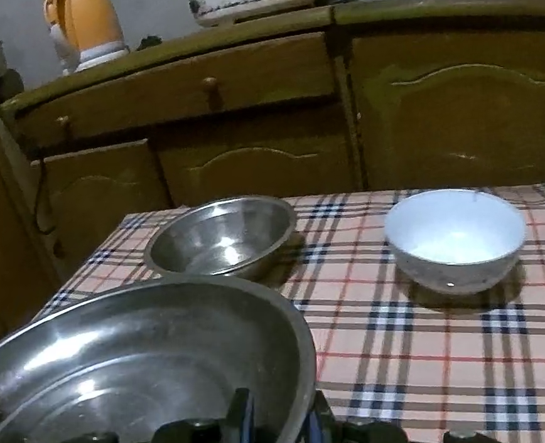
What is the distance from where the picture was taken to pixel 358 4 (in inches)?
24.82

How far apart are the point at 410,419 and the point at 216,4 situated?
2.616 ft

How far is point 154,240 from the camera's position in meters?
0.513

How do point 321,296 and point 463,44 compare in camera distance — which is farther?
point 463,44

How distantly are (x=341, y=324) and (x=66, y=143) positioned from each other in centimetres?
77.4

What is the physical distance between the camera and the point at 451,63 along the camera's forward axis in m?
0.615

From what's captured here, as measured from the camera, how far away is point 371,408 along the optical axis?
30.5cm

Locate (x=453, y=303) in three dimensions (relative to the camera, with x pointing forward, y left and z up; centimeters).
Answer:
(38.5, -15.8, -6.8)

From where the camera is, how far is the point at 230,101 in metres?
0.741

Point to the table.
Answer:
[522, 381]

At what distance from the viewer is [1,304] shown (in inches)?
41.29

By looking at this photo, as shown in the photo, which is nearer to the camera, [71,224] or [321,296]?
[321,296]

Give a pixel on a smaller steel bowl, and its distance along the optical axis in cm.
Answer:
(224, 240), 53.7 cm

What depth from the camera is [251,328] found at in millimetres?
188

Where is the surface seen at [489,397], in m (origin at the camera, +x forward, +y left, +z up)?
(0.287, -0.154, -0.119)

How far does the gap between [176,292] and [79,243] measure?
928 mm

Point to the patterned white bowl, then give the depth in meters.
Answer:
(456,240), 0.424 meters

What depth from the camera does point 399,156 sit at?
708 mm

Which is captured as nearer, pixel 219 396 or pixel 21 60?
pixel 219 396

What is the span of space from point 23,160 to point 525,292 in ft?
3.413
